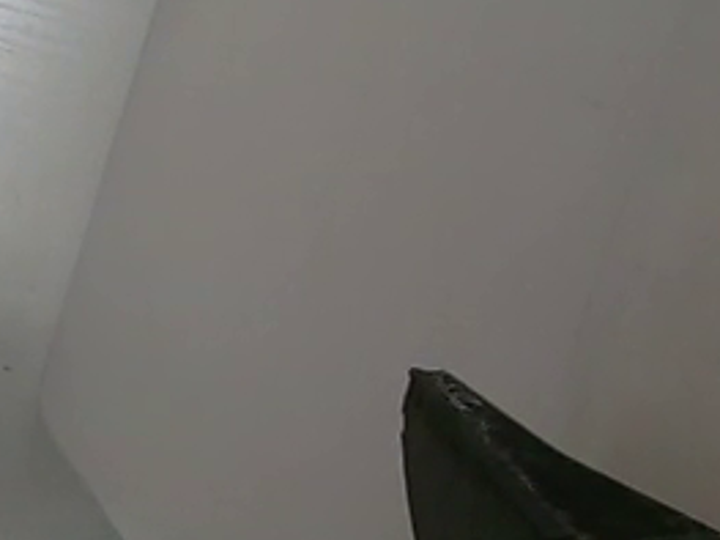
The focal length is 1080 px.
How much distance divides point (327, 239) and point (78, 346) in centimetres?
14.1

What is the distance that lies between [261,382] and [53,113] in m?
0.154

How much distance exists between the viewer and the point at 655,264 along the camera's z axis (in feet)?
0.496

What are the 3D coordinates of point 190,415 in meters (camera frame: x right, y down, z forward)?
(-0.041, 0.035, 0.253)

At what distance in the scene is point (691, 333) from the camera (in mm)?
144

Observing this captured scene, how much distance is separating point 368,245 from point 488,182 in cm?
3.3

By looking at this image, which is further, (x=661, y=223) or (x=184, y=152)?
(x=184, y=152)

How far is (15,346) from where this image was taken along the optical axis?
0.349 m

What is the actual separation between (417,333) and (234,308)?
0.230 feet

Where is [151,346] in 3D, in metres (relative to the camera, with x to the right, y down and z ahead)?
(-0.055, 0.020, 0.281)

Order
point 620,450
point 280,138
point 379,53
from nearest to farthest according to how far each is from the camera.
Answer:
point 620,450
point 379,53
point 280,138

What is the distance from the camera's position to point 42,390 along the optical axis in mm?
352

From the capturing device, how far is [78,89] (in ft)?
1.121

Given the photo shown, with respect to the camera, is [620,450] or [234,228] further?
[234,228]

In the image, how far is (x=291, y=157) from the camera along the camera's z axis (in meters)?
0.241

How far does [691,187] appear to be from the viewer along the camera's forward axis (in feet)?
0.489

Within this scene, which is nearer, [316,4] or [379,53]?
[379,53]

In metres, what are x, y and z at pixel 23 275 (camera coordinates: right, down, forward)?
(-0.112, 0.002, 0.345)

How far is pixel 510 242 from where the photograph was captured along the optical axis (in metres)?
0.175

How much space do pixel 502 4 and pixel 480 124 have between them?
2.1 centimetres

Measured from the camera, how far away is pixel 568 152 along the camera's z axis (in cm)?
16.9

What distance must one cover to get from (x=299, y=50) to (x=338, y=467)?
101 mm

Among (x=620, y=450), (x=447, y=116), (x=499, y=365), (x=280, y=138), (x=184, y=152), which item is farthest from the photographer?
(x=184, y=152)
